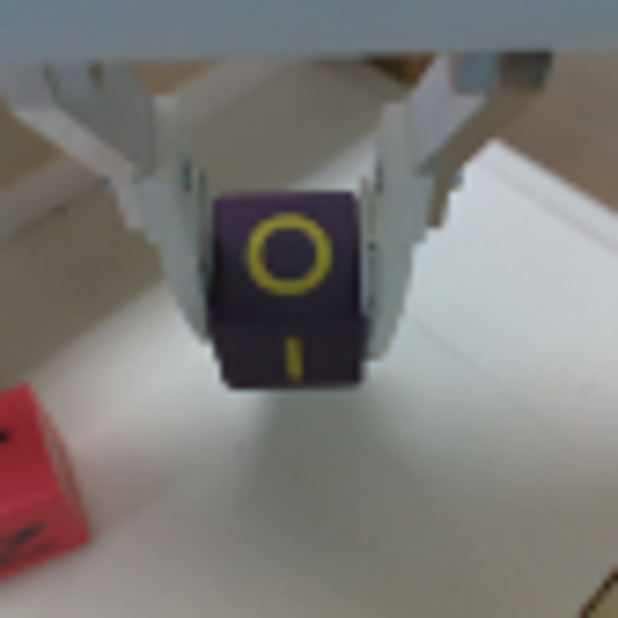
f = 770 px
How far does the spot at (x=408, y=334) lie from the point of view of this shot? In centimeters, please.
The depth is 25.3cm.
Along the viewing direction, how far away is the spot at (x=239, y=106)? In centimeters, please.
It's roughly 30.5cm from the lens.
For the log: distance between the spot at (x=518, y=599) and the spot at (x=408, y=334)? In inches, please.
About 3.4in.
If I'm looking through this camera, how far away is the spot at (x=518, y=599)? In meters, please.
Around 0.206m.
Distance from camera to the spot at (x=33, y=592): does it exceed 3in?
yes
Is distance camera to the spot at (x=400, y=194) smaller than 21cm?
yes
